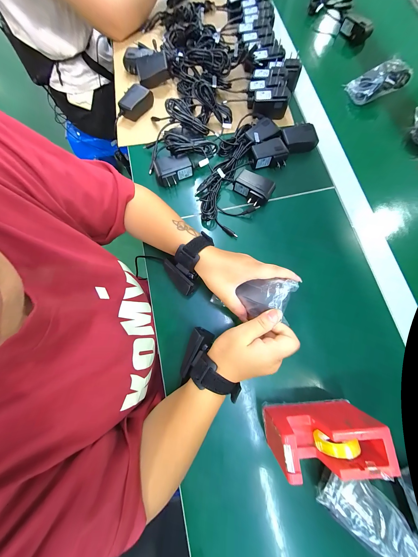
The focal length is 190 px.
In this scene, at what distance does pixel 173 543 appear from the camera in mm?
444

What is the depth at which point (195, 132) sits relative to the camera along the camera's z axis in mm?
377

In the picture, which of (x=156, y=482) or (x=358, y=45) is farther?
(x=358, y=45)

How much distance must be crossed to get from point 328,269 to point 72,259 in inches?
16.30

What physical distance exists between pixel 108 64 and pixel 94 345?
0.930m

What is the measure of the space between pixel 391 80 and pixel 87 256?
70.1cm

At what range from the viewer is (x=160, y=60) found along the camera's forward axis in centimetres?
40.3

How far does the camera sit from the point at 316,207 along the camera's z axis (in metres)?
0.375

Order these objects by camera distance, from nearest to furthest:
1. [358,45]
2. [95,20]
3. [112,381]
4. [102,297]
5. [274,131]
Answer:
[112,381], [102,297], [274,131], [95,20], [358,45]

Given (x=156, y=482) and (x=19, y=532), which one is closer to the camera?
(x=19, y=532)

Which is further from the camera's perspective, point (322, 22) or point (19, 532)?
point (322, 22)

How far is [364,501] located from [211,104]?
687mm

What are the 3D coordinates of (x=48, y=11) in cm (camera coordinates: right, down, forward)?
(-38.9, -64.7, 45.2)

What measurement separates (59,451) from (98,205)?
0.257m

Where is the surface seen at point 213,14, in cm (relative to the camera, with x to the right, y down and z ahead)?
(1.1, -67.9, 48.0)

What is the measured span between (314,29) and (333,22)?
0.052 meters

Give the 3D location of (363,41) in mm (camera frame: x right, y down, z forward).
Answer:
(403, -620, 488)

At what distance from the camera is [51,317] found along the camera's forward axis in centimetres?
16.5

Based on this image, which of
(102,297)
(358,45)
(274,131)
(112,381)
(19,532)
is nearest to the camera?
(19,532)

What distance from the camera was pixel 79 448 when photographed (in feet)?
0.542

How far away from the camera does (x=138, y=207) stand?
28.5cm

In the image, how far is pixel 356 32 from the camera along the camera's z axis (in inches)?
18.84

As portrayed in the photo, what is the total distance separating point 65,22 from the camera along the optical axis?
0.474m
